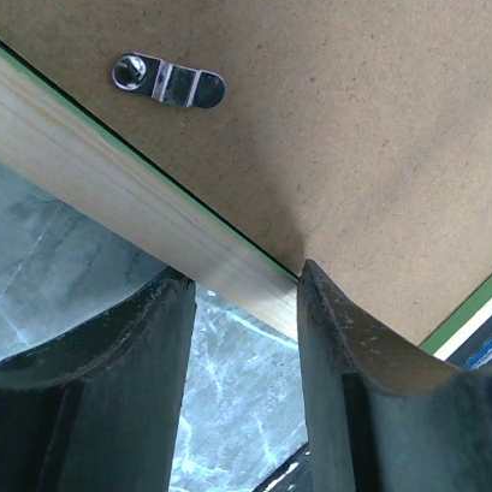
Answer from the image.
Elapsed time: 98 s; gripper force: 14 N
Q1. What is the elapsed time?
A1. 98 s

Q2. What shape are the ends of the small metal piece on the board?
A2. Rounded

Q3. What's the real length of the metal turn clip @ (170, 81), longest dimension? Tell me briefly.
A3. Estimated 2.5 centimetres.

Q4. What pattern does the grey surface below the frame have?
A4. Marble-like veins

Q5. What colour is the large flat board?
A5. Brown

